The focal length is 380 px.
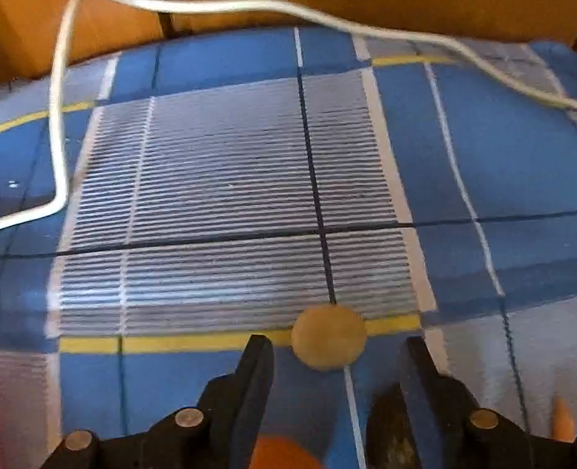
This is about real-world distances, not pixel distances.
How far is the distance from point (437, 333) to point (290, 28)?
0.706 ft

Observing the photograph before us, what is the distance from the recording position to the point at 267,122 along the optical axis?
208mm

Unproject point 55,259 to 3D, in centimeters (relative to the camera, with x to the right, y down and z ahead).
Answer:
(-12.1, 1.2, 16.9)

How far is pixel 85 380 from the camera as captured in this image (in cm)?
14.2

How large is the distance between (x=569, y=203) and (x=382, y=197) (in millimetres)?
119

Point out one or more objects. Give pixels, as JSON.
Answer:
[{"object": "white power cord", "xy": [276, 10]}]

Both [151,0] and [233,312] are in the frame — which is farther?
[151,0]

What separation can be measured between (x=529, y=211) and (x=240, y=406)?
18.3 centimetres

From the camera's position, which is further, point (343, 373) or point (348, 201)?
point (348, 201)

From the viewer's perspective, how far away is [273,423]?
0.137 m

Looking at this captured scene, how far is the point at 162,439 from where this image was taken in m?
0.067

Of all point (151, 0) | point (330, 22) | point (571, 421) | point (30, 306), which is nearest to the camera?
point (571, 421)

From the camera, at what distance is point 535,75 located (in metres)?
0.239

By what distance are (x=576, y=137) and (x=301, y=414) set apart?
0.717 feet

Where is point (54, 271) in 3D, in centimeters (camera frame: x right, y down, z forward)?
(-12.0, 1.8, 16.6)

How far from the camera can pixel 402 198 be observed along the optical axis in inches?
7.28

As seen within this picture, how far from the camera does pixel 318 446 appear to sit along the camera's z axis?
0.132 metres

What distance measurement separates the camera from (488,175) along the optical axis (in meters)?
0.189
